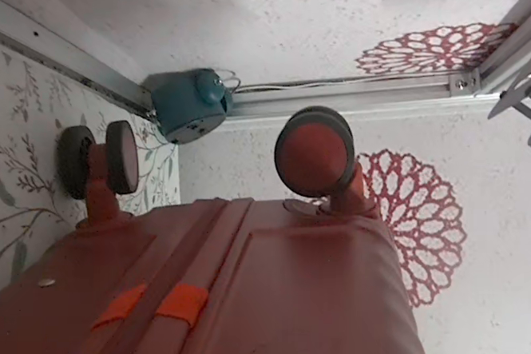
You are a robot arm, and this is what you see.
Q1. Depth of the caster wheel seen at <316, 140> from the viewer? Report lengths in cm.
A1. Estimated at 38.6 centimetres.

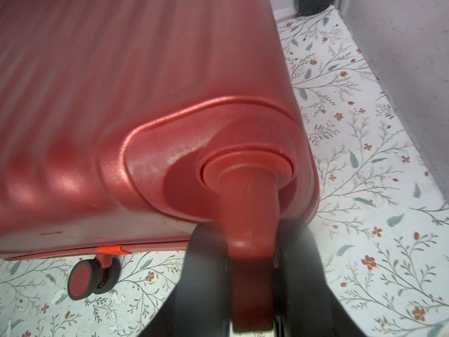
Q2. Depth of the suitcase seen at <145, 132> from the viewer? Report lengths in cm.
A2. Estimated at 7.7 centimetres.

